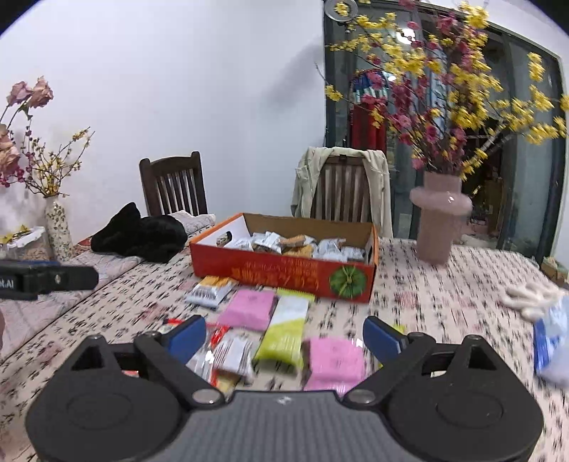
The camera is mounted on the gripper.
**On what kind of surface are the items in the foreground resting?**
A table with a patterned covering

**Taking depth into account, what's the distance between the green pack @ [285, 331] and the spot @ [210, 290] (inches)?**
5.9

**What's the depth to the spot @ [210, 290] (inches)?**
15.7

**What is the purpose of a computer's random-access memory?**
It temporarily holds the data and programs that the computer is currently using.

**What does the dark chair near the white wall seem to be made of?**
The dark chair seems to be made of wood.

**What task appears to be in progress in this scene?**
Small packaged items appear to be being sorted or moved between the table and a box.

